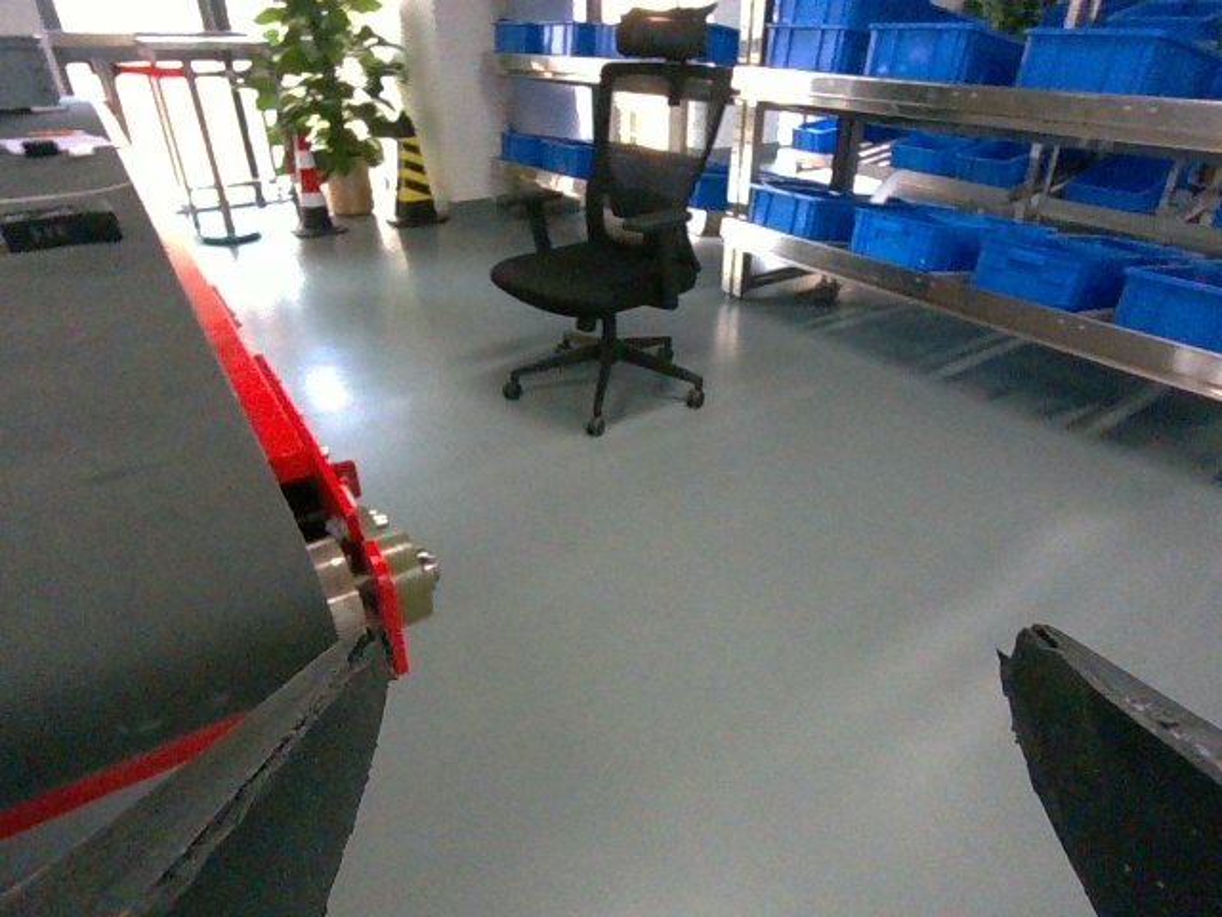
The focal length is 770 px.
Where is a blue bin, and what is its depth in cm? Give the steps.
Location: (1173, 304)
Edges: (1167, 268), (1167, 337)
Apparent span = 337 − 268 = 69 px
Physical span ≈ 17.6 cm
Depth = focal length × physical span ÷ apparent span = 770 × 17.6 ÷ 69 = 196.4 cm
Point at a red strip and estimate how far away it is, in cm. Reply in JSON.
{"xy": [35, 810], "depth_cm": 43.8}
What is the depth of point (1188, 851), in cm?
7.3
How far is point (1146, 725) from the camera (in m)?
0.080
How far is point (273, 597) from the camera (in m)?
0.459
